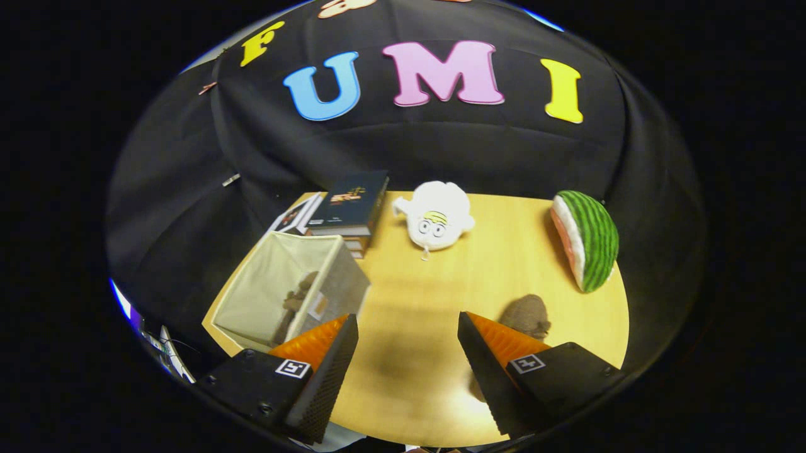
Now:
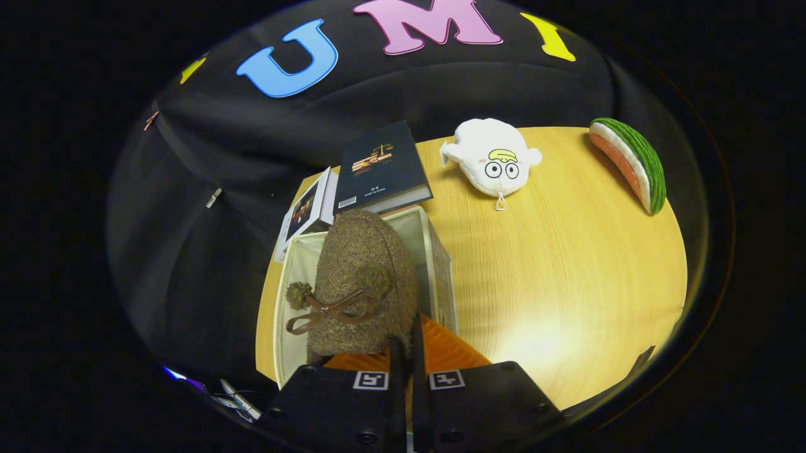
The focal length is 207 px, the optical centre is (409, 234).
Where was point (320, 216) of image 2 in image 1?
[296, 225]
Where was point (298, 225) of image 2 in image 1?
[282, 227]
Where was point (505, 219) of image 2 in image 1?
[424, 267]
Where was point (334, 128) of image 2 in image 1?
[341, 159]
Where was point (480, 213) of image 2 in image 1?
[409, 258]
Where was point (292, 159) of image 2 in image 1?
[301, 173]
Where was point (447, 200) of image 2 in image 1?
[391, 242]
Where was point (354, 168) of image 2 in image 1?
[332, 199]
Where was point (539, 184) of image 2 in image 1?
[470, 245]
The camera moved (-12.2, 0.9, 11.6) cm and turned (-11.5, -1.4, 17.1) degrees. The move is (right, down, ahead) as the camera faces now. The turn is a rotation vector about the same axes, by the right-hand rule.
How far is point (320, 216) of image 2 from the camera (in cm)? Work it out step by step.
Same point in image 1: (296, 225)
Lens distortion: too large to triangulate
Depth by eye: about 36.3 cm
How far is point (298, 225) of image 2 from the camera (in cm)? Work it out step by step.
Same point in image 1: (282, 227)
Lens distortion: too large to triangulate
Depth by eye: about 42.1 cm
